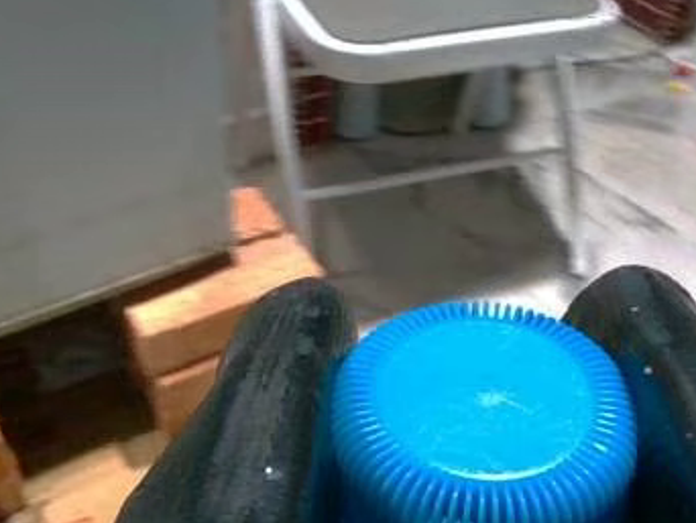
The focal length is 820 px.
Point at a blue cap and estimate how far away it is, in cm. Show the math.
Pixel: (483, 422)
Edge pixels: (338, 463), (633, 463)
Size in the image = 633 - 338 = 295 px
Actual size ≈ 2.6 cm
Depth = focal length × actual size / size in the image = 820 × 2.6 / 295 = 7.2 cm
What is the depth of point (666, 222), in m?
1.348
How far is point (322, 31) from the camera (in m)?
0.881
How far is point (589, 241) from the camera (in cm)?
129.4
